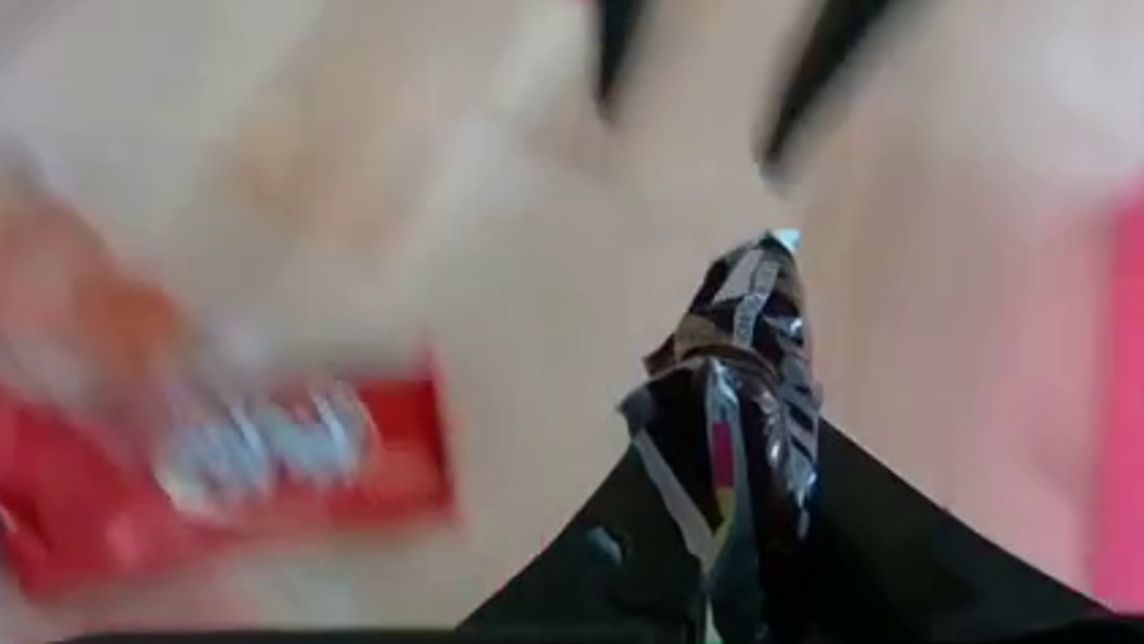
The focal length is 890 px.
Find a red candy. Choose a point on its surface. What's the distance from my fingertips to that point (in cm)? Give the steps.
Where the fingertips would meet: pixel (753, 452), depth ≈ 10.9 cm
Red candy: pixel (311, 455), depth ≈ 16.2 cm
Forward = object depth - fingertip depth = 16.2 - 10.9 = 5.3 cm
Right of the fingertips ≈ -7.6 cm
Down from the fingertips ≈ 1.0 cm
Straight-line distance = √(forward² + right² + down²) = √(5.3² + (-7.6)² + 1.0²) = 9.3 cm
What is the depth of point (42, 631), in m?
0.140
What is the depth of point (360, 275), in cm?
19.3
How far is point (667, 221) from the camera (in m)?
0.232
